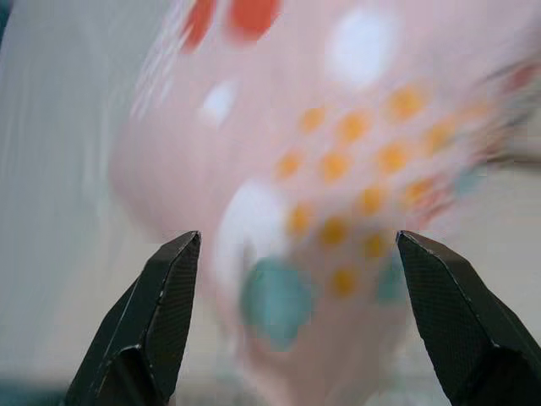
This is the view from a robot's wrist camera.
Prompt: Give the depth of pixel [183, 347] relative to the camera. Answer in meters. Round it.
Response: Approx. 0.09 m

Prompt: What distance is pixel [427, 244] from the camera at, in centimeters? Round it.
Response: Approx. 10 cm

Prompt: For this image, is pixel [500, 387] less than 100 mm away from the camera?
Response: Yes

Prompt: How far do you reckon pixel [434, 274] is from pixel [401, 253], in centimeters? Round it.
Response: Approx. 3 cm

